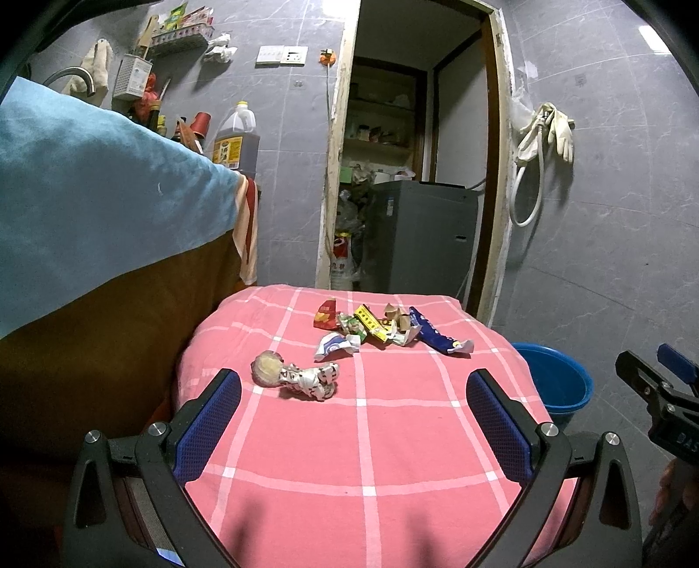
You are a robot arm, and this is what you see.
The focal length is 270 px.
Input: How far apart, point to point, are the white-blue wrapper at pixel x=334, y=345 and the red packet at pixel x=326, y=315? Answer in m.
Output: 0.093 metres.
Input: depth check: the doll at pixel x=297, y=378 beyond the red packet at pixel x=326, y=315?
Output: No.
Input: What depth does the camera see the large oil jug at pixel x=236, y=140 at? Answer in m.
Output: 0.577 metres.
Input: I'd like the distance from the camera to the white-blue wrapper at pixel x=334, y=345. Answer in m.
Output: 0.318 metres.
